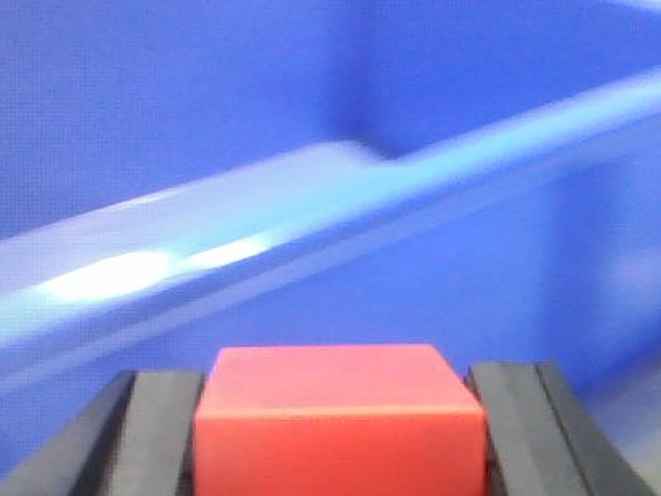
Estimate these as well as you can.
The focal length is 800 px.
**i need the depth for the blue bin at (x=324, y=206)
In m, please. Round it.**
0.24 m.

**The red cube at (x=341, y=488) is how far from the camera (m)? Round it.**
0.09 m.

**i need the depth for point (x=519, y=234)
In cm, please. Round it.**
29 cm.

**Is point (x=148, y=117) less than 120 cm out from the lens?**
Yes.

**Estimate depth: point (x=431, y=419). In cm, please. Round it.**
9 cm.

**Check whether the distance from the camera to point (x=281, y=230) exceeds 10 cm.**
Yes.

